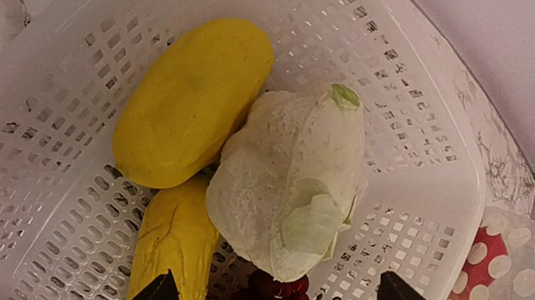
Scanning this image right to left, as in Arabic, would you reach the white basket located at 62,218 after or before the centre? after
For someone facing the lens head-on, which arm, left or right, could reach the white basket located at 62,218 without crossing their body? right
